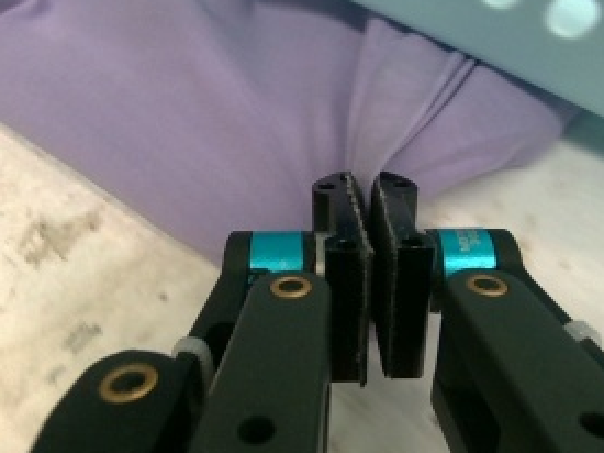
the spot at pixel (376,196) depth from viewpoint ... 3.8 in
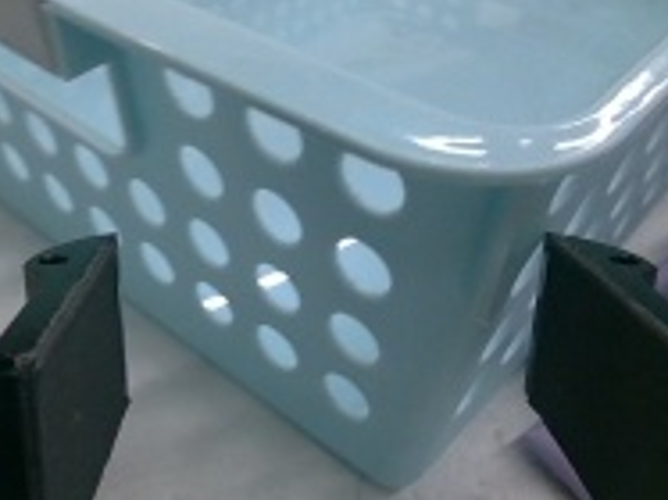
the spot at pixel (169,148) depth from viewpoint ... 4.1 in
